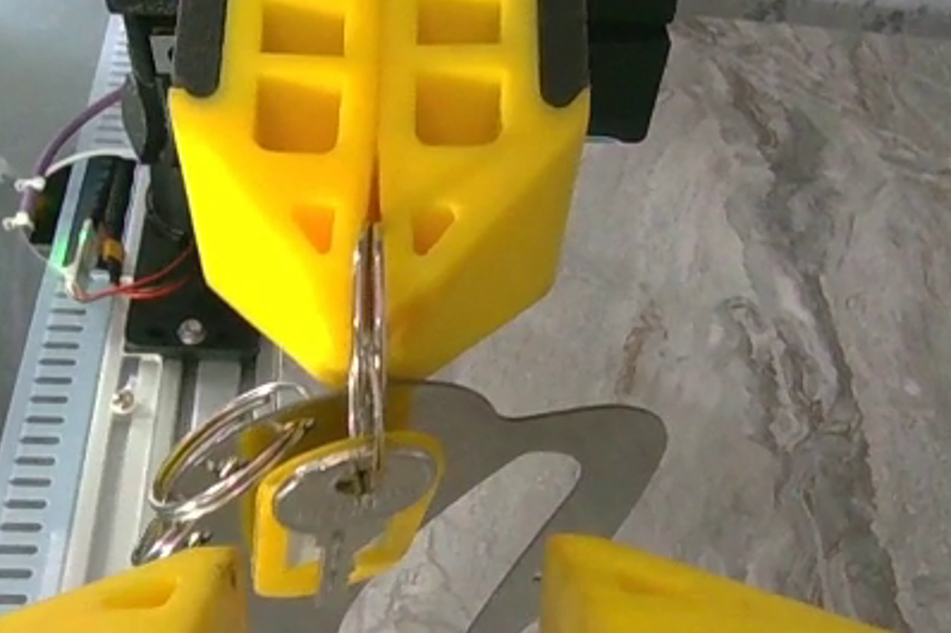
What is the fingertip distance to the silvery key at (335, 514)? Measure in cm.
It's 1.6 centimetres.

